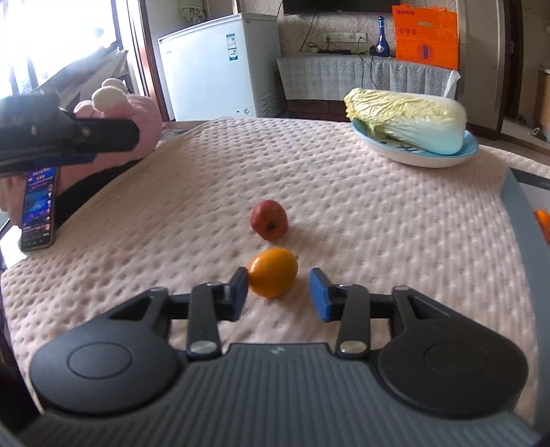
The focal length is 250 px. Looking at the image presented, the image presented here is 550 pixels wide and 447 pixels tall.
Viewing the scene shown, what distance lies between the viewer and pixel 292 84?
165.5 cm

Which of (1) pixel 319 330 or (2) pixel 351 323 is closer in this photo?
(2) pixel 351 323

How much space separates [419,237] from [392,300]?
15.2 centimetres

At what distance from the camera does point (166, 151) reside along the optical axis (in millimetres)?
435

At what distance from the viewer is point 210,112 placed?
71.15 inches

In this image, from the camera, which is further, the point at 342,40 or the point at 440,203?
the point at 342,40

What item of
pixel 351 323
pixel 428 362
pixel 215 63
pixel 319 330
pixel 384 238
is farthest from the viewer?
pixel 215 63

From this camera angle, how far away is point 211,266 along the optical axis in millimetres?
210

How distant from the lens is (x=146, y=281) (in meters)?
0.200

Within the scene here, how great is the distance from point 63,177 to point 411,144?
1.798 feet

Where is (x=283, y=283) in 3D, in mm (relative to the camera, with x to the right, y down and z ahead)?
(3, 42, 146)

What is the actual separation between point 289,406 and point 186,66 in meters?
2.063

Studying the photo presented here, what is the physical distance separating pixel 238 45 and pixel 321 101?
2.264ft

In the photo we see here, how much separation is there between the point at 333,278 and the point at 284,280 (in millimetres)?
58

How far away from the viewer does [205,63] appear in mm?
1550

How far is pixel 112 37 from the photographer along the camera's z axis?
1380mm

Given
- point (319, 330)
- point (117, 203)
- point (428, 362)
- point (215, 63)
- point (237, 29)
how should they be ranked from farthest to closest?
1. point (215, 63)
2. point (237, 29)
3. point (117, 203)
4. point (319, 330)
5. point (428, 362)

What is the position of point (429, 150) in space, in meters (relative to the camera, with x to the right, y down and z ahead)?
(0.218, -0.088, 0.316)

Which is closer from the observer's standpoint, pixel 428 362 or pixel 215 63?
pixel 428 362

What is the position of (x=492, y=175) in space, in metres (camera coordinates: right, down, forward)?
(0.307, -0.051, 0.269)

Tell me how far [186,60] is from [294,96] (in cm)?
86.3

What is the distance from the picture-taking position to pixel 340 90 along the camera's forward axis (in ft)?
5.010

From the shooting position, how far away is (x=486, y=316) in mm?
131
